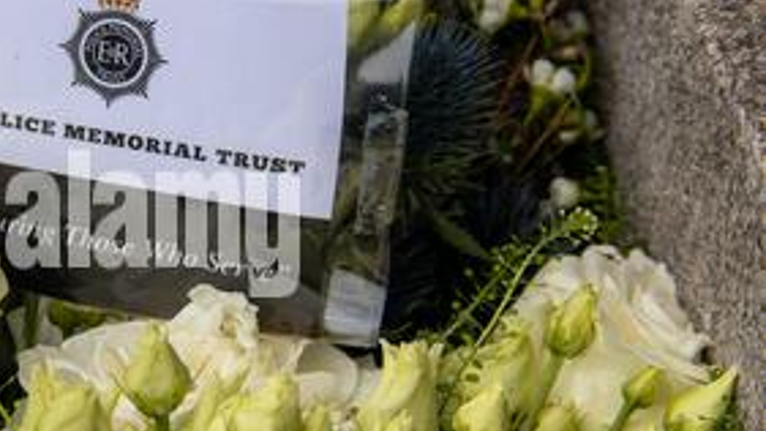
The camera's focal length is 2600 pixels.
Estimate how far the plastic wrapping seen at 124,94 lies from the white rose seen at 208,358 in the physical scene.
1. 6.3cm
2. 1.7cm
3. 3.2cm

1.

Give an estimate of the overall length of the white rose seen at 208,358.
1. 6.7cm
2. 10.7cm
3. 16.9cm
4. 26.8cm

1.

